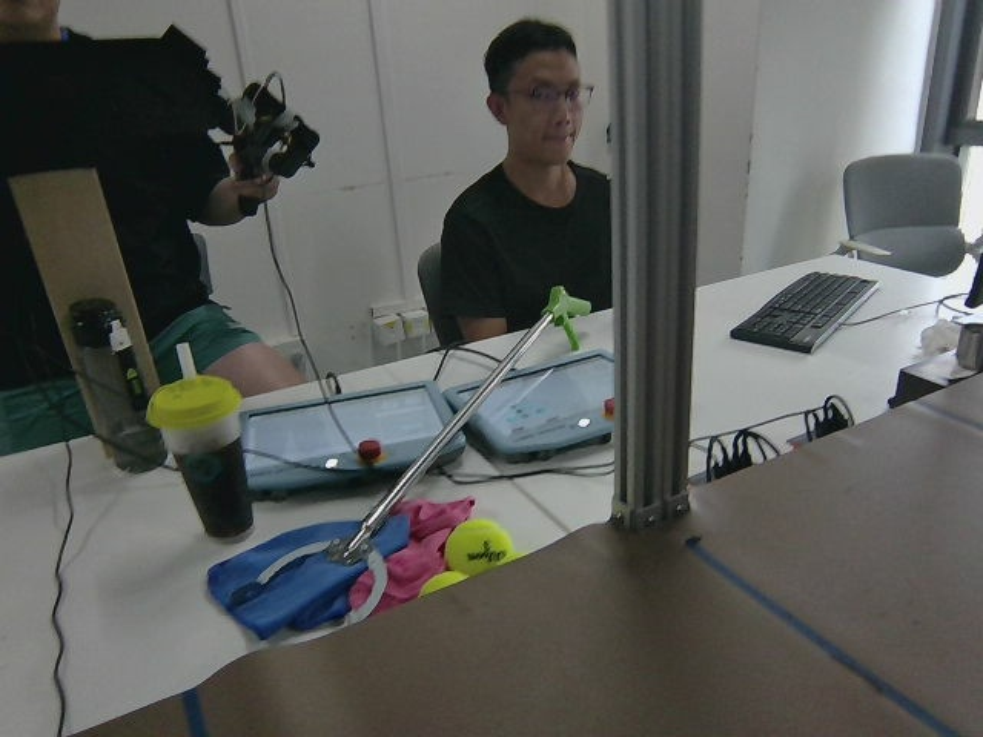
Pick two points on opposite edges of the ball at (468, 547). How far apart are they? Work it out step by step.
Actual size ≈ 6.6 cm
Opposite edges: (444, 556), (507, 535)
Size in pixels = √((507 − 444)² + (556 − 535)²) = 66 px
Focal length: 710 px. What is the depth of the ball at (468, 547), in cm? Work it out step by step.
Depth = focal length × actual size / size in pixels = 710 × 6.6 / 66 = 71.0 cm
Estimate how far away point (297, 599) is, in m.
0.69
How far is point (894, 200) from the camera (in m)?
2.38
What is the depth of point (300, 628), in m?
0.68
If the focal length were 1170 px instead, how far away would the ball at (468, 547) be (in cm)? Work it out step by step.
Depth = focal length × actual size / size in pixels = 1170 × 6.6 / 66 = 117.0 cm
